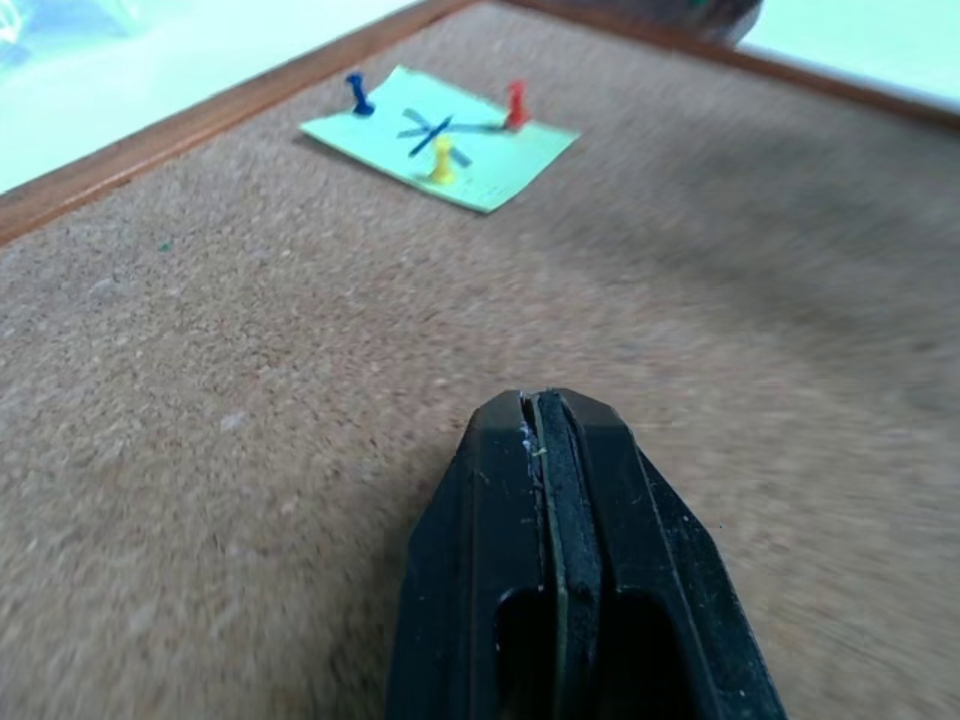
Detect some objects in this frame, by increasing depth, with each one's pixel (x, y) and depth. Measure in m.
1. cork board: [236, 380], 0.126 m
2. yellow push pin: [443, 173], 0.176 m
3. green sticky note: [492, 164], 0.181 m
4. red push pin: [518, 116], 0.195 m
5. blue push pin: [365, 108], 0.197 m

